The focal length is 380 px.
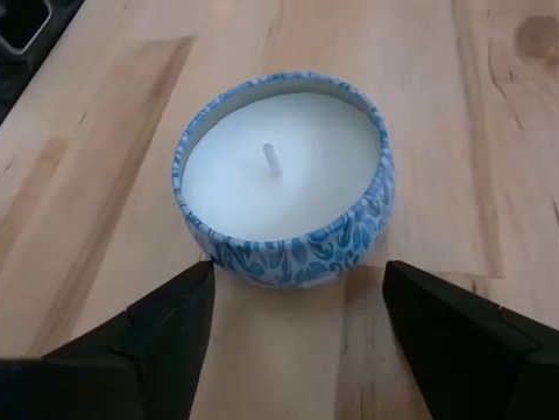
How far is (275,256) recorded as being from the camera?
0.090m

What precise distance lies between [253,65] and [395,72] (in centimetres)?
6.4

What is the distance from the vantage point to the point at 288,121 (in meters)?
0.114

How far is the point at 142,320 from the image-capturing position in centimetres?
6.8

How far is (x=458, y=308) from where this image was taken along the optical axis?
75 millimetres

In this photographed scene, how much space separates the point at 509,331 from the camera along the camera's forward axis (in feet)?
0.216

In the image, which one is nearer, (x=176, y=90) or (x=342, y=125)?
(x=342, y=125)

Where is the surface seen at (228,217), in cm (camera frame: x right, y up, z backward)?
(-1.4, -0.2, -10.3)

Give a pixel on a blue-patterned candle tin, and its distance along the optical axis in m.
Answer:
(285,181), 0.105 m

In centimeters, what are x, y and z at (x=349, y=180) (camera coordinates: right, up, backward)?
(1.9, 0.8, -10.1)

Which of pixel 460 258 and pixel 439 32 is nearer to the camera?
pixel 460 258

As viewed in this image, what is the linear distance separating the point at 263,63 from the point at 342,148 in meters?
0.088

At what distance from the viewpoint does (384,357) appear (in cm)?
10.5

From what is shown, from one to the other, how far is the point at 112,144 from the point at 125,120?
0.014 m

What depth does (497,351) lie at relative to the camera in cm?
6.4

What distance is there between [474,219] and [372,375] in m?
0.058

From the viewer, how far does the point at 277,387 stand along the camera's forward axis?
0.347ft

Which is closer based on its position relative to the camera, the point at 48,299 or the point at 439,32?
the point at 48,299
